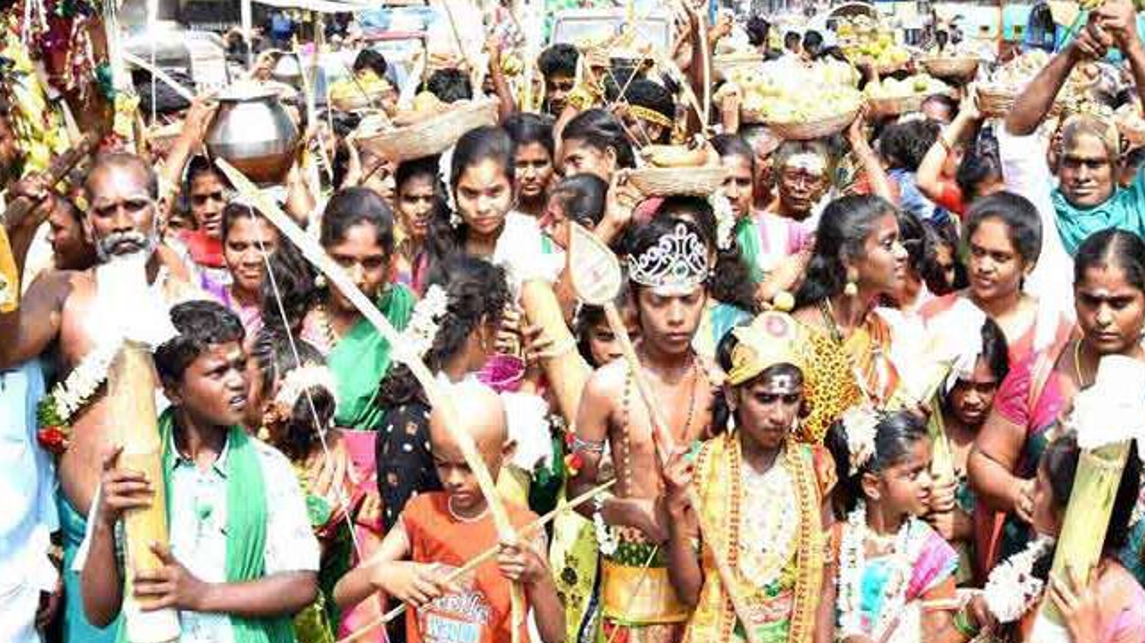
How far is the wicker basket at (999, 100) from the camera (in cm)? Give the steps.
Edge pixels: (977, 92), (1017, 92)
Actual span ~ 16.8 cm
Span in the image = 1017 - 977 = 40 px
Focal length ~ 1590 px
Distance from the camera = focal length * actual span / span in the image = 1590 * 16.8 / 40 = 667.8 cm
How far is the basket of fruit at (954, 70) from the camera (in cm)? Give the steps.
Edge pixels: (922, 66), (979, 67)
Actual span ~ 36.1 cm
Span in the image = sqrt((979 - 922)**2 + (67 - 66)**2) = 57 px
Distance from the camera = focal length * actual span / span in the image = 1590 * 36.1 / 57 = 1007.0 cm
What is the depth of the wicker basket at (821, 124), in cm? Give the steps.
Edge pixels: (767, 125), (862, 111)
Actual span ~ 39.4 cm
Span in the image = sqrt((862 - 767)**2 + (125 - 111)**2) = 96 px
Distance from the camera = focal length * actual span / span in the image = 1590 * 39.4 / 96 = 652.6 cm
